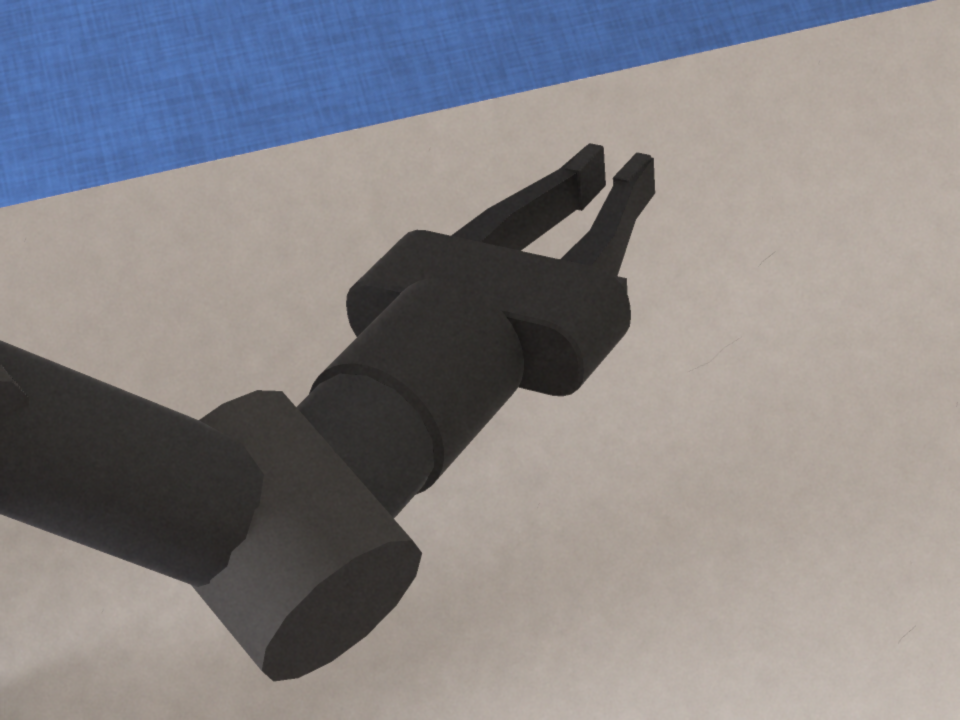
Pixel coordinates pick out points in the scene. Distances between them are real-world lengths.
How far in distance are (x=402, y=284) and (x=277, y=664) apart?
0.197 metres

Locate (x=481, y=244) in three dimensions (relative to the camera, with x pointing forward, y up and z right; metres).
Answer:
(1.107, 0.050, 0.001)

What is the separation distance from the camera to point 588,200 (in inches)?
46.62

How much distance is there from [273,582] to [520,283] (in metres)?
0.205

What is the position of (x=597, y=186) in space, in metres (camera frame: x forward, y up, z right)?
(1.190, 0.080, 0.054)

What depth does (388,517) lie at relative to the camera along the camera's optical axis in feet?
3.150

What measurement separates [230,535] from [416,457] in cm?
9.6

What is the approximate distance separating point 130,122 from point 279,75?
5.73 inches

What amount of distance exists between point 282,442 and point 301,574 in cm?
5.6

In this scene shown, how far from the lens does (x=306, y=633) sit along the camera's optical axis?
0.954 m

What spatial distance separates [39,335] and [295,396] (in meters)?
0.137

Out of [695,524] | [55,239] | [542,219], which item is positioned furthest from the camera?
[55,239]

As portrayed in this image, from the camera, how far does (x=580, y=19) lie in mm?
2438

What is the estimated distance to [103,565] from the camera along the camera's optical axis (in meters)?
1.260

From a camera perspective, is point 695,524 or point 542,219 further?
point 695,524

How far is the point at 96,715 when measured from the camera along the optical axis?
4.009 feet

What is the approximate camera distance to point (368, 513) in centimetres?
95.2

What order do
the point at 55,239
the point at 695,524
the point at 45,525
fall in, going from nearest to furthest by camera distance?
the point at 45,525, the point at 695,524, the point at 55,239

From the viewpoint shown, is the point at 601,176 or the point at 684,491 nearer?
the point at 601,176

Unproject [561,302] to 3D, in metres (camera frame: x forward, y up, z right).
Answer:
(1.064, 0.024, 0.034)

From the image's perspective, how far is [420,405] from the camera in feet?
3.308

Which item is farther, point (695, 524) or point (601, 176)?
point (695, 524)

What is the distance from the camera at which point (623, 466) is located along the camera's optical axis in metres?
1.284
